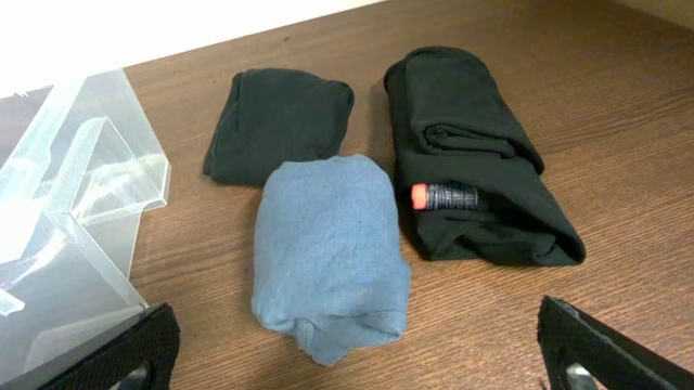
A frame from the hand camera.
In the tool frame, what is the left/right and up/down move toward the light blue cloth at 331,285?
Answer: left by 0.7 cm; down by 4.8 cm
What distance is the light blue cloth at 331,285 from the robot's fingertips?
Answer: about 8.9 cm
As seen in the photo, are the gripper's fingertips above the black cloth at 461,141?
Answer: no
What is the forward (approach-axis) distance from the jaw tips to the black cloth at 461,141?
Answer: about 18.0 cm
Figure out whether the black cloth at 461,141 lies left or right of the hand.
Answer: right
